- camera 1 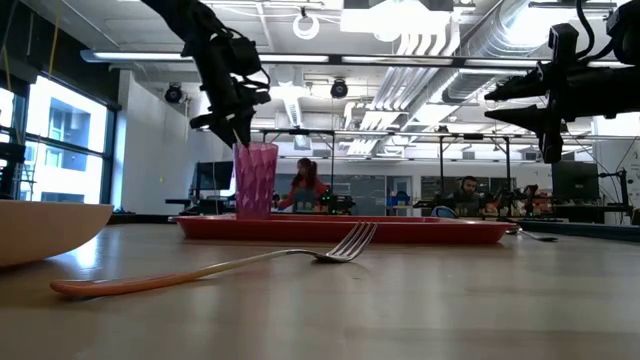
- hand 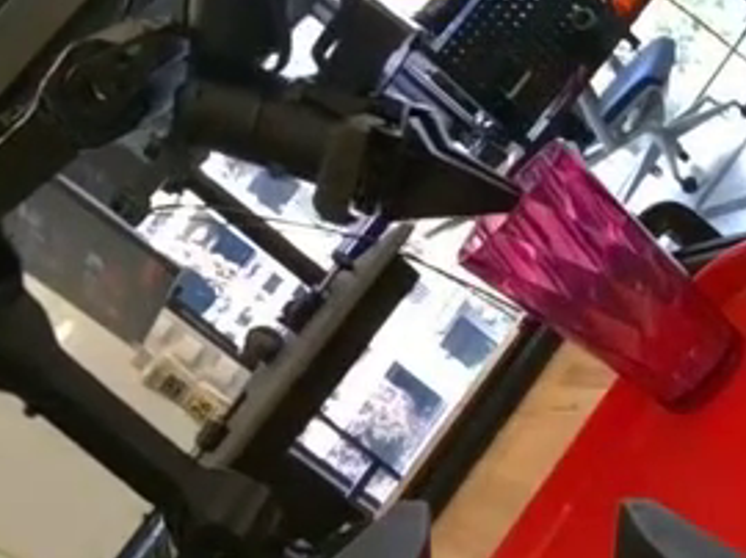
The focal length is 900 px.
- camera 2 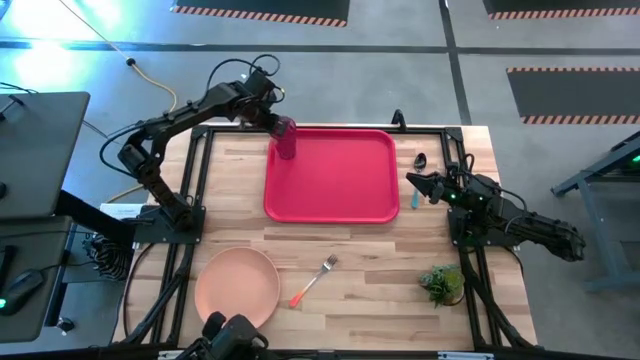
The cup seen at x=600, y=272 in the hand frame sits 484 millimeters from the camera.
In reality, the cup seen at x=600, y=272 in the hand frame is 71 millimeters wide.
